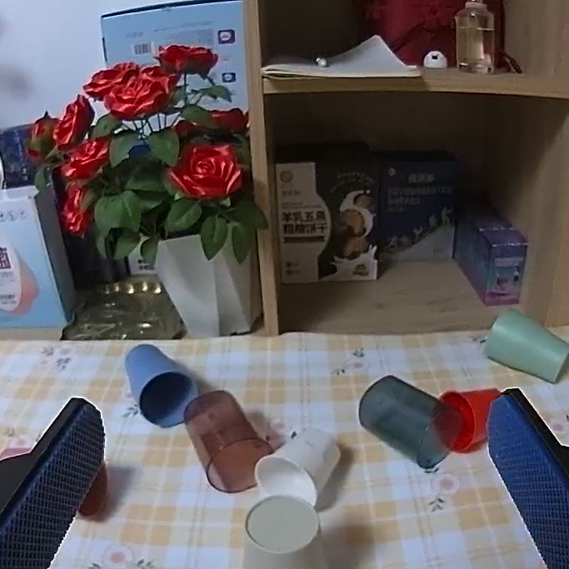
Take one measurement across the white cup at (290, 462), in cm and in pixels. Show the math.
Physical size ≈ 6.6 cm
Endpoints: (264, 456), (333, 472)
Apparent size = √((333 - 264)² + (472 - 456)²) = 71 px
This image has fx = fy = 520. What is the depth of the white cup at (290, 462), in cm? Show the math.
Depth = focal length × physical size / apparent size = 520 × 6.6 / 71 = 48.3 cm
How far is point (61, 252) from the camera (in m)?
0.831
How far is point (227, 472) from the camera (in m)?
0.466
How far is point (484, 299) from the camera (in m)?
0.832
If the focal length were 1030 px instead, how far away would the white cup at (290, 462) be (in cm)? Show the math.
Depth = focal length × physical size / apparent size = 1030 × 6.6 / 71 = 95.7 cm
